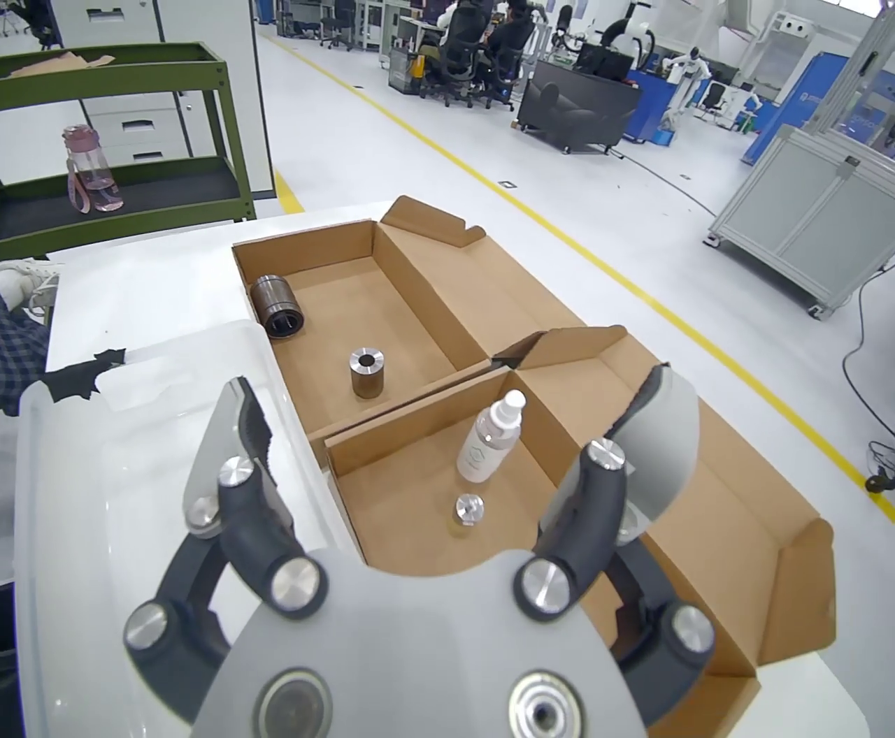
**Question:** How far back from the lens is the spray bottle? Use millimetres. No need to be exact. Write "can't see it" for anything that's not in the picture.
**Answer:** 290

